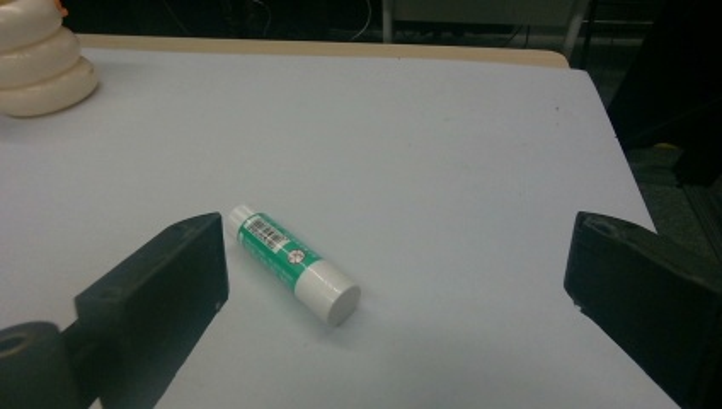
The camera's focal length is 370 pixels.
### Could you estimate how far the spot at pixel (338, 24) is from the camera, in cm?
173.9 cm

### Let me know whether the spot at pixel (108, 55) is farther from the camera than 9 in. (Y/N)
Y

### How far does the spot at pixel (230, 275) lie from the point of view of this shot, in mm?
227 mm

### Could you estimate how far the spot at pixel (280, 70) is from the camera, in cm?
42.7 cm

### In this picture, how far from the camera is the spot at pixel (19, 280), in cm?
23.4 cm

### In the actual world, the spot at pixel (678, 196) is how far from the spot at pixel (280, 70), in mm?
1258 mm

